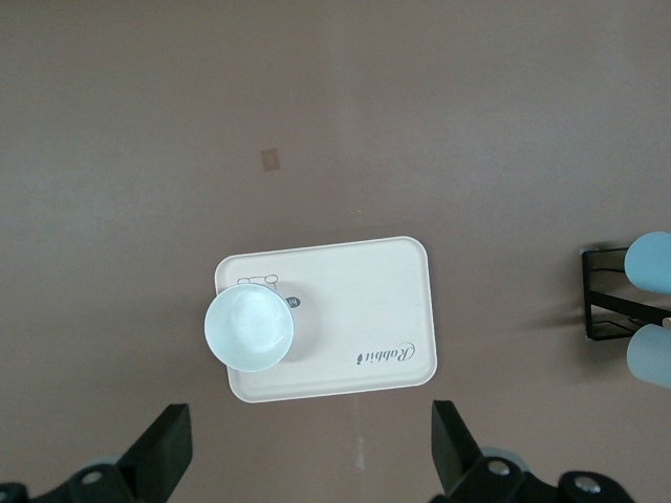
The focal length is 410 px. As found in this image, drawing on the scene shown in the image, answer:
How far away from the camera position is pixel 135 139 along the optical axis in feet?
1.894

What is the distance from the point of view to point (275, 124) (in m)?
0.573

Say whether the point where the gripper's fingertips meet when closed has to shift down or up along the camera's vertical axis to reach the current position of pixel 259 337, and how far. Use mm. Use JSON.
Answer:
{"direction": "down", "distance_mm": 55}

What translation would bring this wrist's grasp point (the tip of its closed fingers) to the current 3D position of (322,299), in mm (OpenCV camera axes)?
(-13, 0, 427)

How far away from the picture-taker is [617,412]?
1.969ft

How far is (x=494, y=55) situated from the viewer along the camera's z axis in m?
0.560

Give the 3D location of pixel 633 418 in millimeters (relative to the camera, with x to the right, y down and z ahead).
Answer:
(440, 243, 600)

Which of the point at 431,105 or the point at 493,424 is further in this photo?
the point at 493,424

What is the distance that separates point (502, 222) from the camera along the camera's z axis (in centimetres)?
58.0

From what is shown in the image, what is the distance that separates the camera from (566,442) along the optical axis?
605 millimetres

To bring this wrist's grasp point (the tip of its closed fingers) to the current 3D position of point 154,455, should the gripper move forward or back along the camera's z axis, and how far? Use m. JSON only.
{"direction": "back", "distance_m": 0.044}

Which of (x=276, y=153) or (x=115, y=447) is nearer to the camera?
(x=276, y=153)

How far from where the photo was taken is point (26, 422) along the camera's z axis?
24.17 inches

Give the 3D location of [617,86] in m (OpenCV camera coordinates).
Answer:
(0.388, -0.237, 0.562)

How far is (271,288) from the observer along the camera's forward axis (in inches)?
23.34

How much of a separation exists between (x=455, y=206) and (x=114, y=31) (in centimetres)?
54.0

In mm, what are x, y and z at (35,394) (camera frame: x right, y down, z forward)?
(-460, 210, 610)

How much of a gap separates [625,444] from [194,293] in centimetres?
68.0

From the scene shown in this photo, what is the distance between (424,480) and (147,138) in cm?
64.9

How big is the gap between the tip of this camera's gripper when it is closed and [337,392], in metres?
0.459

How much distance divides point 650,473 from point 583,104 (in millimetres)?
554

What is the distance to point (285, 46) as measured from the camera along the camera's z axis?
1.849 feet

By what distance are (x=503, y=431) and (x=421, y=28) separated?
0.594 meters

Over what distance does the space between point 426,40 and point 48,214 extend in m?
0.595
